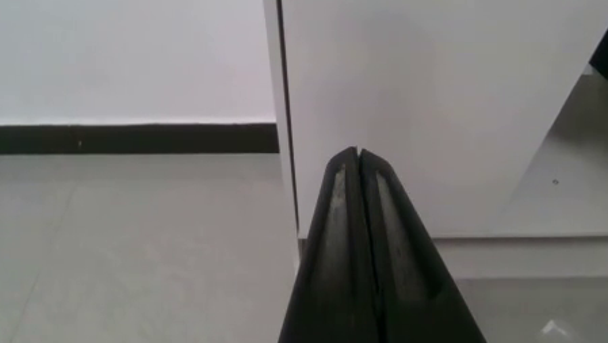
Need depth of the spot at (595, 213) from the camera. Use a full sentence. In this image, the depth of the spot at (595, 213) is roughly 41.8 centimetres.
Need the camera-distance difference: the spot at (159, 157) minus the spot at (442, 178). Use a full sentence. How much farther the spot at (159, 157) is than the spot at (442, 178) from the camera: 25.2 centimetres.
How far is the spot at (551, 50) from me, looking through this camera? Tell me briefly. The spot at (551, 50) is at a depth of 25.3 centimetres.
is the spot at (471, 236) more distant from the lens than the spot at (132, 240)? no
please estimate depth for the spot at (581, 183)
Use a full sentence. The z-distance from the camera to the spot at (581, 183) is 43.4 centimetres.
